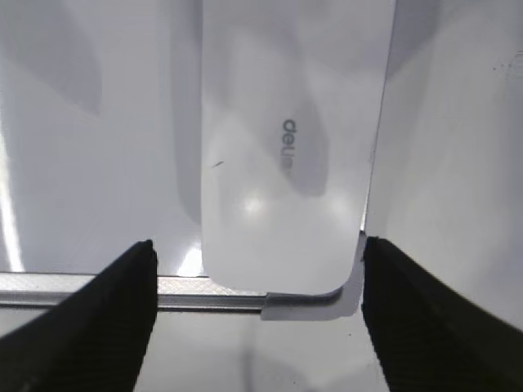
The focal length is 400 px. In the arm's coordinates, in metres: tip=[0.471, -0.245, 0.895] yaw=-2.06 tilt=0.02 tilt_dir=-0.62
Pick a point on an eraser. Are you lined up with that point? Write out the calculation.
Eraser: pixel (289, 146)
Spot straight below the gripper: (257, 205)
Gap right in the image ≈ 0.012 m
Gap up in the image ≈ 0.024 m
Image right, in the arm's axes = (cos(yaw), sin(yaw)) = (cos(-2.06), sin(-2.06)) = (-0.470, -0.883)
Image up, in the arm's axes = (-sin(yaw), cos(yaw)) = (0.883, -0.470)
Move = gap right × image right + gap up × image up = 0.012 × (-0.470, -0.883) + 0.024 × (0.883, -0.470) = (0.016, -0.022) m
Target = tip + move = (0.471, -0.245) + (0.016, -0.022) = (0.487, -0.267) m
Length of the move = √(0.016² + (-0.022)²) = 0.027 m
Lined up (within 0.02 m)? 0.027 ≥ 0.02, so no
